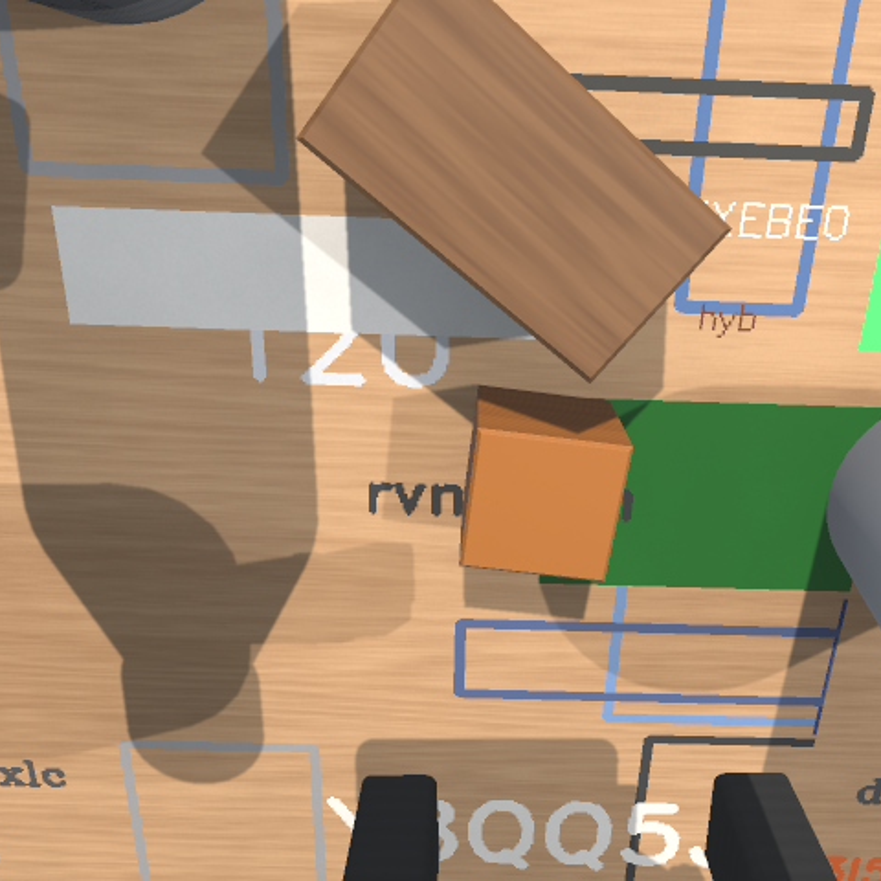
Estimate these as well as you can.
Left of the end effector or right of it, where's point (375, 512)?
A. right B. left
B

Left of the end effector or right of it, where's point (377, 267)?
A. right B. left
B

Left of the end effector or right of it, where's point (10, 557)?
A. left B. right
A

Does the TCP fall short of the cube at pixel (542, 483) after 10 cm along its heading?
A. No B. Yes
A

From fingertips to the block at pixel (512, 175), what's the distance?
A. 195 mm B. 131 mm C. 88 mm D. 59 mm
C

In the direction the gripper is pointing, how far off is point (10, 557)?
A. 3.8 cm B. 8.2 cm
B

